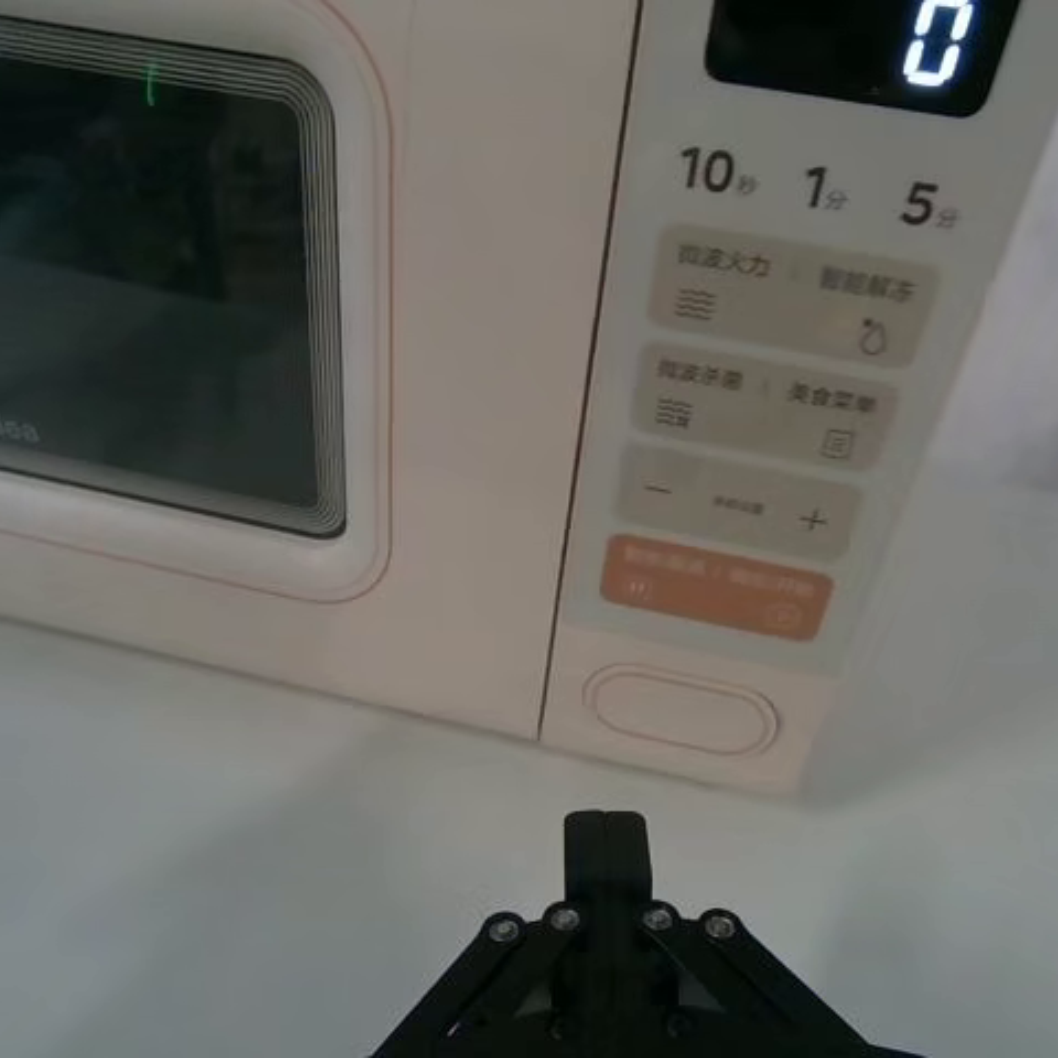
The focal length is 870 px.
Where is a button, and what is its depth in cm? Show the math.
Position in the image: (684, 710)
Edge pixels: (589, 689), (771, 735)
Size in the image = √((771 − 589)² + (735 − 689)²) = 188 px
Physical size ≈ 5.5 cm
Distance from the camera = focal length × physical size ÷ size in the image = 870 × 5.5 ÷ 188 = 25.5 cm
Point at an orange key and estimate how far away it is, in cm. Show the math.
Position in the image: (717, 587)
Edge pixels: (605, 564), (825, 611)
Size in the image = √((825 − 605)² + (611 − 564)²) = 225 px
Physical size ≈ 5.9 cm
Distance from the camera = focal length × physical size ÷ size in the image = 870 × 5.9 ÷ 225 = 22.8 cm
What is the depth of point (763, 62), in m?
0.165
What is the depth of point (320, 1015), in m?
0.213
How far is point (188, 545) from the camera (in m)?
0.264
